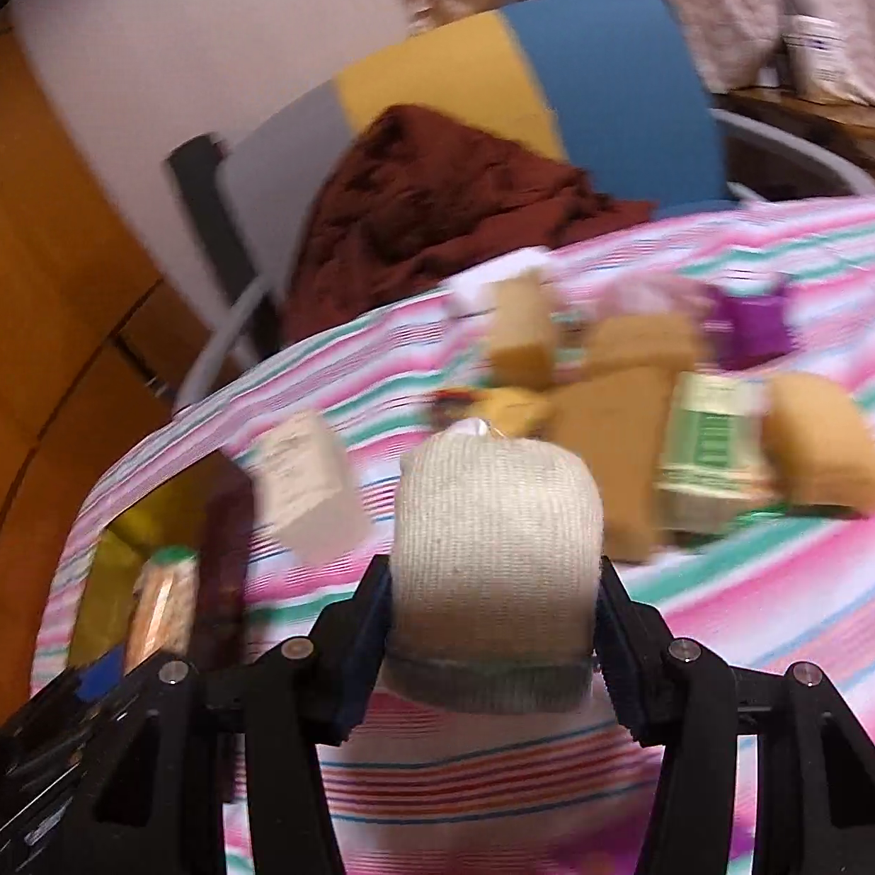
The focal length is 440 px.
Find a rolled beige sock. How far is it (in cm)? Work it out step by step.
Location: (495, 564)
Opposite edges: (389, 559), (599, 577)
Size in the image = √((599 - 389)² + (577 - 559)²) = 211 px
Actual size ≈ 5.1 cm
Depth = focal length × actual size / size in the image = 440 × 5.1 / 211 = 10.6 cm
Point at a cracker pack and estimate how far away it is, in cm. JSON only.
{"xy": [162, 607], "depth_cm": 15.2}
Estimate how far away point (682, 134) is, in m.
0.674
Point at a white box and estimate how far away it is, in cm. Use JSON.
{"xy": [304, 486], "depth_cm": 24.2}
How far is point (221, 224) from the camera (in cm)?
88.2
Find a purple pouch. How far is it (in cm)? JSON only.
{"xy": [750, 327], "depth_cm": 22.7}
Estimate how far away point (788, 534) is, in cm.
17.7
